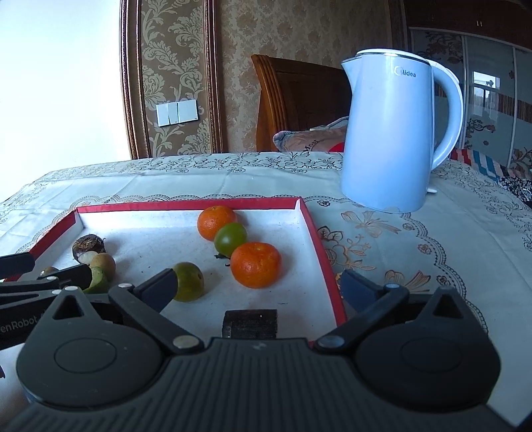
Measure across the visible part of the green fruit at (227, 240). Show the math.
Actual span ≈ 3.4 cm
Opposite edges: (217, 250), (243, 226)
Apparent span = sqrt((243 - 217)^2 + (250 - 226)^2) = 35 px
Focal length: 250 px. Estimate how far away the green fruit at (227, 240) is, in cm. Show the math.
Depth = focal length * actual span / apparent span = 250 * 3.4 / 35 = 24.3 cm
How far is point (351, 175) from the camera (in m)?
0.36
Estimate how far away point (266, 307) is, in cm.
18.9
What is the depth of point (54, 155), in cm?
71.3
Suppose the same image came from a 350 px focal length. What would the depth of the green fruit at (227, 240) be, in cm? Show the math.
Depth = focal length * actual span / apparent span = 350 * 3.4 / 35 = 34.0 cm
